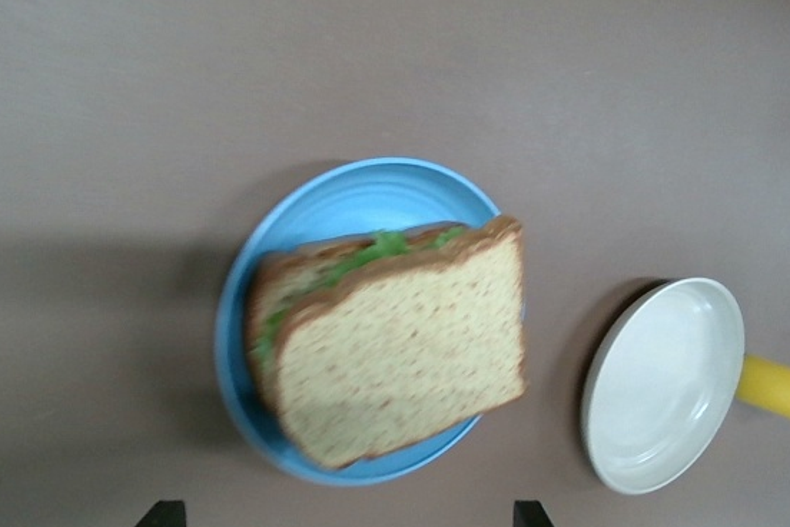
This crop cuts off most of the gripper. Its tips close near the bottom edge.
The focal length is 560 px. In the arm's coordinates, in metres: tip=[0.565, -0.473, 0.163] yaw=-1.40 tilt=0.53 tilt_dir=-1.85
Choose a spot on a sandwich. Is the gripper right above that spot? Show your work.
Sandwich: pixel (405, 348)
Where the gripper would land: (230, 342)
Error right in the picture ≈ 0.067 m
Error up in the picture ≈ 0.008 m
Picture right, in the arm's axes = (cos(yaw), sin(yaw)) = (cos(-1.40), sin(-1.40)) = (0.170, -0.985)
Picture up, in the arm's axes = (-sin(yaw), cos(yaw)) = (0.985, 0.170)
Move = error right × picture right + error up × picture up = 0.067 × (0.170, -0.985) + 0.008 × (0.985, 0.170) = (0.019, -0.065) m
New position = tip + move = (0.565, -0.473) + (0.019, -0.065) = (0.584, -0.538) m
Length of the move = √(0.019² + (-0.065)²) = 0.068 m
Lined up (within 0.02 m)? 0.068 ≥ 0.02, so no
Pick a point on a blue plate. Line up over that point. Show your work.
Blue plate: pixel (352, 195)
Where the gripper would land: (230, 342)
Error right in the picture ≈ 0.078 m
Error up in the picture ≈ 0.072 m
Picture right, in the arm's axes = (cos(yaw), sin(yaw)) = (cos(-1.40), sin(-1.40)) = (0.170, -0.985)
Picture up, in the arm's axes = (-sin(yaw), cos(yaw)) = (0.985, 0.170)
Move = error right × picture right + error up × picture up = 0.078 × (0.170, -0.985) + 0.072 × (0.985, 0.170) = (0.084, -0.065) m
New position = tip + move = (0.565, -0.473) + (0.084, -0.065) = (0.649, -0.538) m
Length of the move = √(0.084² + (-0.065)²) = 0.106 m
Lined up before moving (within 0.02 m)? 0.106 ≥ 0.02, so no
